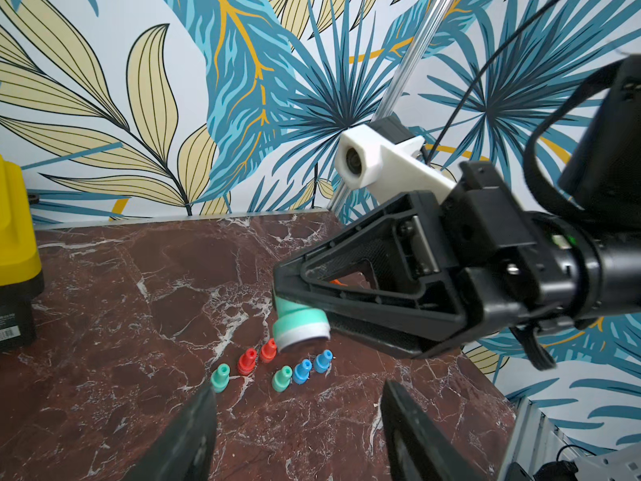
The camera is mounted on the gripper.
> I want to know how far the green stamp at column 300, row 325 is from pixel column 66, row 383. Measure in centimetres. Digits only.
37.9
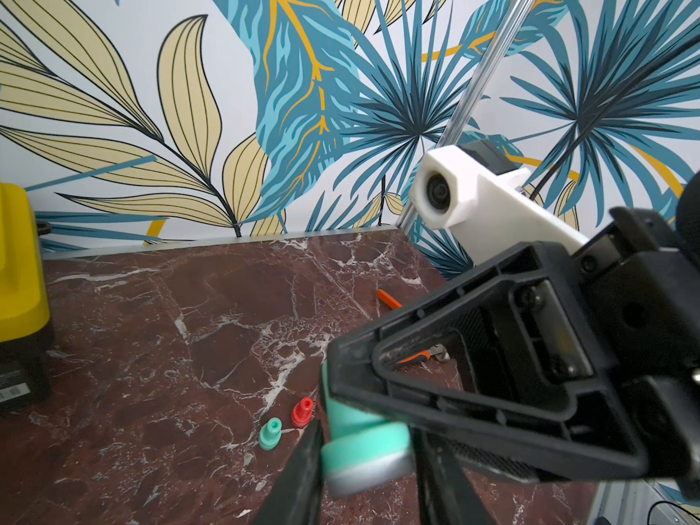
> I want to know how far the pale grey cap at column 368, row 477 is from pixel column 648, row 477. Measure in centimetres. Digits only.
6.8
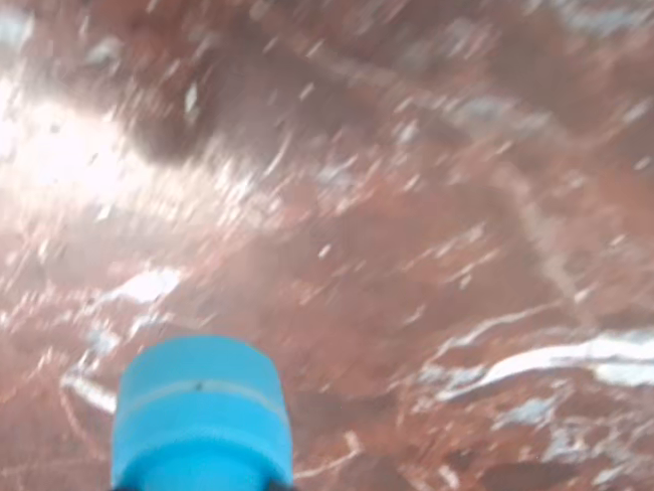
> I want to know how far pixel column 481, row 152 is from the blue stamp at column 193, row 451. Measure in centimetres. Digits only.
9.4
